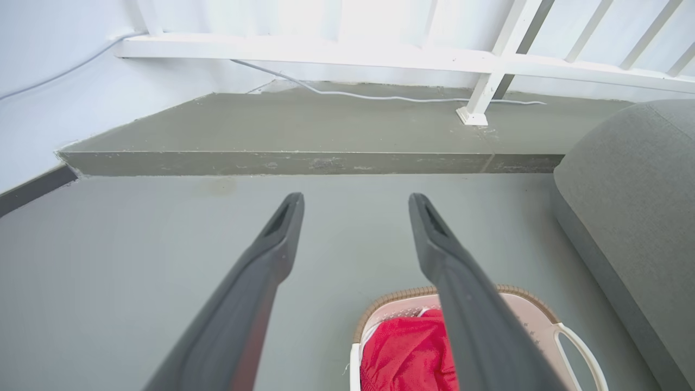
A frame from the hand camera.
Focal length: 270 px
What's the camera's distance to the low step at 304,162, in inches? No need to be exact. ~25 in.
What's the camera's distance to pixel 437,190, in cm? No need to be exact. ~67 cm.
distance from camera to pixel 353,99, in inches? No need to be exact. ~31 in.
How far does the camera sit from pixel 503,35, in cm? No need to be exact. ~60 cm.
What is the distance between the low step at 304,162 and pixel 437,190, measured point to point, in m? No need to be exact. ~0.34 m.
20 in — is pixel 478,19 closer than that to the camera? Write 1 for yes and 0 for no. 0
